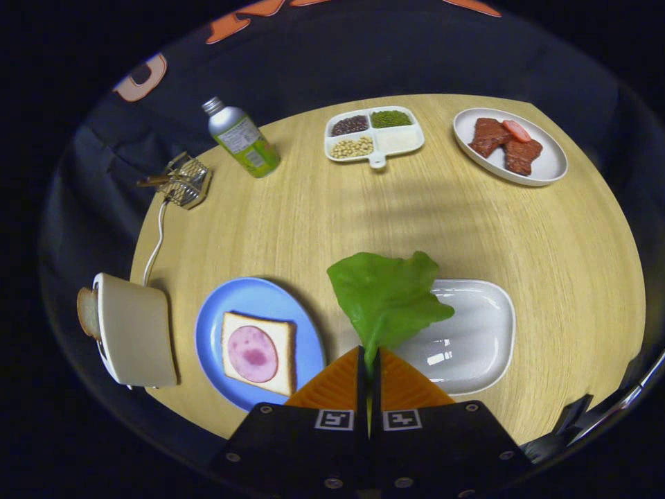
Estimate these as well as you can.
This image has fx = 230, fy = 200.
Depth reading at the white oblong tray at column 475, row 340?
187 millimetres
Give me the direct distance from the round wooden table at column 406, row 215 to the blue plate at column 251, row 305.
244 millimetres
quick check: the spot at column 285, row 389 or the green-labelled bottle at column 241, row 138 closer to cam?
the spot at column 285, row 389
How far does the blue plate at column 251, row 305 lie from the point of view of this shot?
284 millimetres
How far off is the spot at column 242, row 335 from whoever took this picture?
256 millimetres
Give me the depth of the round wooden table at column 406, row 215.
272 millimetres
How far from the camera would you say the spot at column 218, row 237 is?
374 millimetres
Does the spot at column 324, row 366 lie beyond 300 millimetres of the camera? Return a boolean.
false
